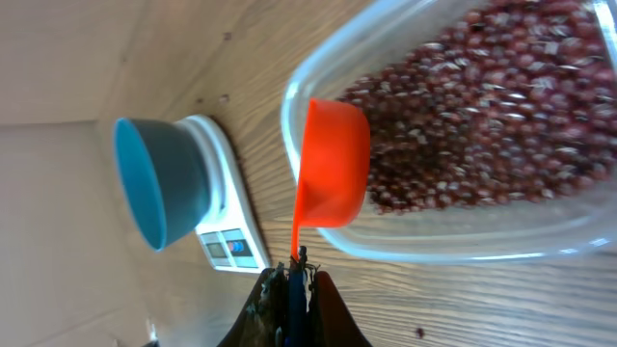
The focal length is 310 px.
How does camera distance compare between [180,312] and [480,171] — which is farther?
[180,312]

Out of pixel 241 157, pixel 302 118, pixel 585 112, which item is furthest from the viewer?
pixel 241 157

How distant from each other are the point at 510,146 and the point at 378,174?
7.4cm

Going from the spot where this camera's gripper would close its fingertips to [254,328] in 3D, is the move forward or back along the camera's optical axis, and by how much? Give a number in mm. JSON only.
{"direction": "back", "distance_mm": 33}

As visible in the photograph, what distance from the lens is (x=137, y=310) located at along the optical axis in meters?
1.040

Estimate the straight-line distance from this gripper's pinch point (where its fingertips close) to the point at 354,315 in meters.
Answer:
0.230

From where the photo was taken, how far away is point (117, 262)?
1027mm

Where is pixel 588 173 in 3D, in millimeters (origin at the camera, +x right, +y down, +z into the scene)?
(110, 1, 121)

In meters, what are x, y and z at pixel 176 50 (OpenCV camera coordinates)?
(-0.188, -0.177, 0.453)

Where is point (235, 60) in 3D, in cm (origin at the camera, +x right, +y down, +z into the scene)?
(-7.8, -12.5, 34.8)

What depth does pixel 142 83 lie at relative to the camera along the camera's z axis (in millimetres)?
598

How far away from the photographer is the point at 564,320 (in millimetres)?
171

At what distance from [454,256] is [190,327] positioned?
728 mm

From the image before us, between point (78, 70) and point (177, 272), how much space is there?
1.595 feet

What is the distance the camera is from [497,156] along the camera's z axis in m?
0.151

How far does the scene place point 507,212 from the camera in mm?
148

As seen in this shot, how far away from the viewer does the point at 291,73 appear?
0.942 feet

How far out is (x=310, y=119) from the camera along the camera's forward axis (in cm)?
13.5

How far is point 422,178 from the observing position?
18.3 centimetres

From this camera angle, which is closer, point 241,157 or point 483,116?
point 483,116

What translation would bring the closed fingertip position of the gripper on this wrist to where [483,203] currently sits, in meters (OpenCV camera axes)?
(0.091, -0.019, 0.064)

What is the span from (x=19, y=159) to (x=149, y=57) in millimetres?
678

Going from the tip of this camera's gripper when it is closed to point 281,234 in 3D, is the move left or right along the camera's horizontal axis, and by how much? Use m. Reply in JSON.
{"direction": "left", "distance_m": 0.028}

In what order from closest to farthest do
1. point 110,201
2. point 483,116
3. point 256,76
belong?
point 483,116 < point 256,76 < point 110,201

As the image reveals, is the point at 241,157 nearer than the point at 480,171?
No

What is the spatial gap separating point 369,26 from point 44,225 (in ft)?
3.717
